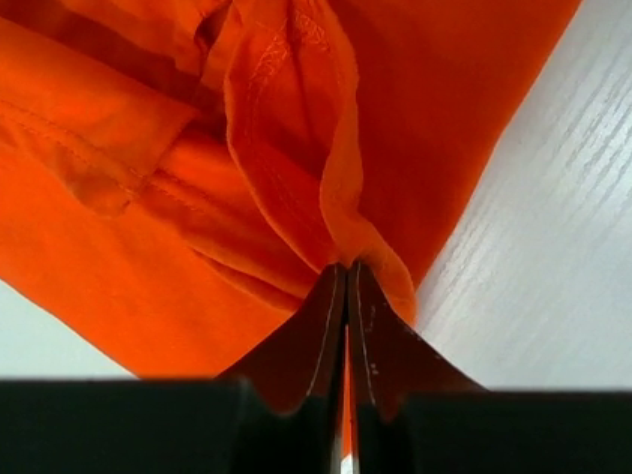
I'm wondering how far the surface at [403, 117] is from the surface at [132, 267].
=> My estimate is 13.8 centimetres.
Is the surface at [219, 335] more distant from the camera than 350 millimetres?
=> No.
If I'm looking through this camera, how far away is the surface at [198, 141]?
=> Approximately 21.8 centimetres.
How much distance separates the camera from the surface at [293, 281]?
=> I'd estimate 21.4 centimetres.
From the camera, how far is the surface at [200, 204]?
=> Looks like 22.3 centimetres.
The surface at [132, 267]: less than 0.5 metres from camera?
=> Yes.
